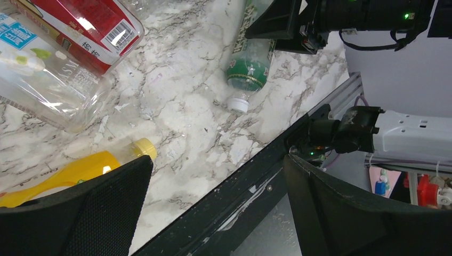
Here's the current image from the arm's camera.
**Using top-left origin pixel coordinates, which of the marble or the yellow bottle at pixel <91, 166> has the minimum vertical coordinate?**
the marble

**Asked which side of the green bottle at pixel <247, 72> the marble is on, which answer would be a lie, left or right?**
right

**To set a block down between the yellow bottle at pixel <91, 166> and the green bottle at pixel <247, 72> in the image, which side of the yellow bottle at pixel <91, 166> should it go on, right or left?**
right

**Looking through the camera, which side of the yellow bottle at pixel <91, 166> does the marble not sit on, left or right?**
left

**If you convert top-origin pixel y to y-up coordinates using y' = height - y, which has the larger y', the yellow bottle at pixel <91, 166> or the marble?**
the marble

